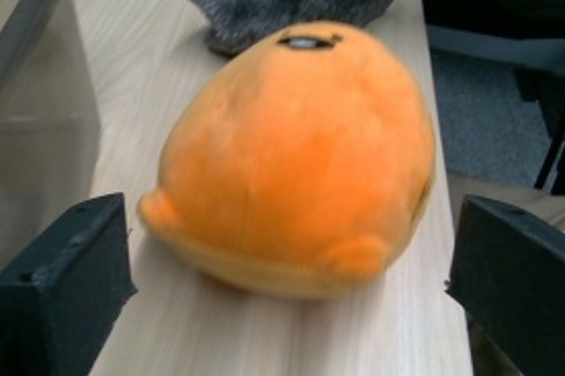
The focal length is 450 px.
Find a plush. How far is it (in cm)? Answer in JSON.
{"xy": [299, 154], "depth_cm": 17.1}
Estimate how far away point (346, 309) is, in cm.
22.9
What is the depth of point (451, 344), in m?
0.22
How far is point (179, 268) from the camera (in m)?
0.24
